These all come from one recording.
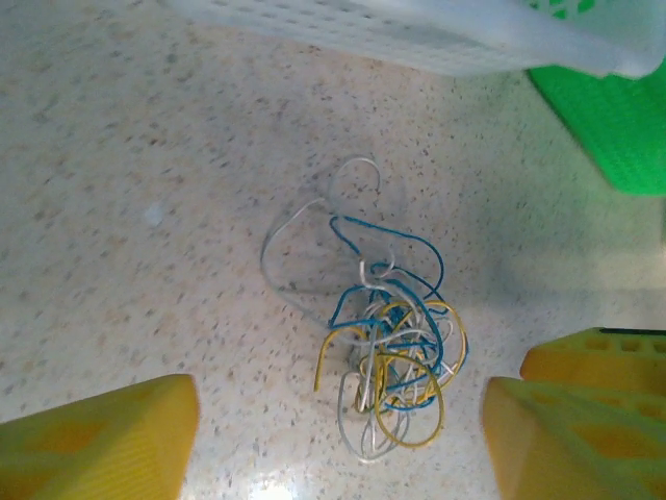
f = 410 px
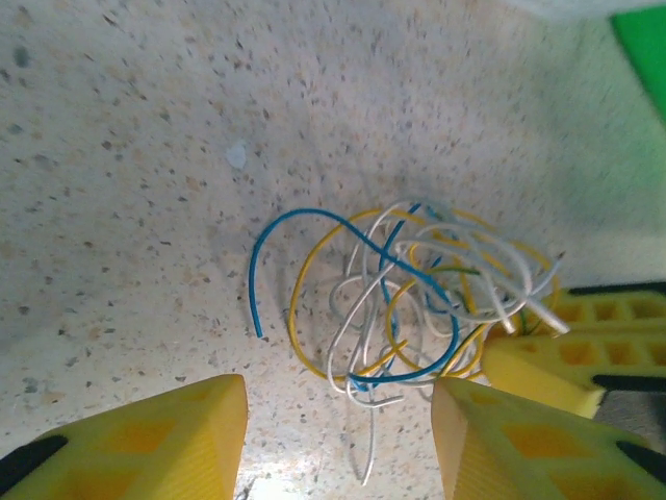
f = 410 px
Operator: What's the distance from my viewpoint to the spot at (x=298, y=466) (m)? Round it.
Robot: 0.15
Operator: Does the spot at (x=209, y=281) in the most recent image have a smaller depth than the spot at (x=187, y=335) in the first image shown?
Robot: Yes.
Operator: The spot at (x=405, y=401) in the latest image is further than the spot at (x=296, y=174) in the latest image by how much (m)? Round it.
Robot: 0.03
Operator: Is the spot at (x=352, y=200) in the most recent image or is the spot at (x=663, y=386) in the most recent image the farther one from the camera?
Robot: spot at (x=352, y=200) in the most recent image
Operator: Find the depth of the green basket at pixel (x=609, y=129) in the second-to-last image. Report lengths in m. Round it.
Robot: 0.31
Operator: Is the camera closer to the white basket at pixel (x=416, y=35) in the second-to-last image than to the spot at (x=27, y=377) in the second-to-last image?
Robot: No.
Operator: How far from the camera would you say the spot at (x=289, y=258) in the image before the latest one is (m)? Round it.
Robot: 0.20
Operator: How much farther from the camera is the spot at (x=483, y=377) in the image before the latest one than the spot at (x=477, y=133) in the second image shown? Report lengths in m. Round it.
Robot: 0.07
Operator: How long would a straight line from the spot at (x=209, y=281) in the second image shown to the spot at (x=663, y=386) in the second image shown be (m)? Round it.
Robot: 0.14
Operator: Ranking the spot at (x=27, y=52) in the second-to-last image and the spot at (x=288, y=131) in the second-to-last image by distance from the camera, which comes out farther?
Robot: spot at (x=288, y=131) in the second-to-last image
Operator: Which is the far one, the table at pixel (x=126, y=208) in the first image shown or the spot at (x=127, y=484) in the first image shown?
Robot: table at pixel (x=126, y=208) in the first image shown
